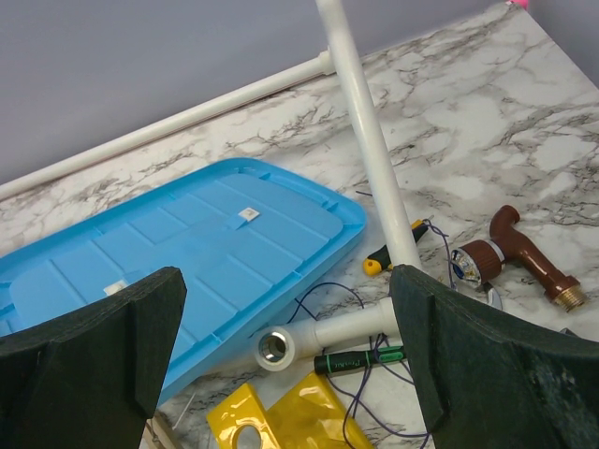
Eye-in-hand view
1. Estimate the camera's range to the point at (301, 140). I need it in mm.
518mm
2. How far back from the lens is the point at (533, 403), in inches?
2.4in
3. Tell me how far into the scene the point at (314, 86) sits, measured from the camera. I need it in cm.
57.1cm
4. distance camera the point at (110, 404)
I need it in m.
0.092m
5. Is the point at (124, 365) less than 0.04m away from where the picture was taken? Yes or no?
No
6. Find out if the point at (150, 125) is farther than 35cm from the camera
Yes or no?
Yes
